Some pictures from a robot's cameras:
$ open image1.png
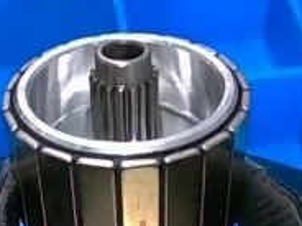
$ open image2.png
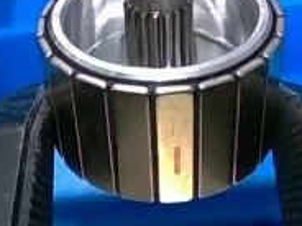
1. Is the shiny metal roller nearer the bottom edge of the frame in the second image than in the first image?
No.
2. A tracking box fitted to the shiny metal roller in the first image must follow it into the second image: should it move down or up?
Up.
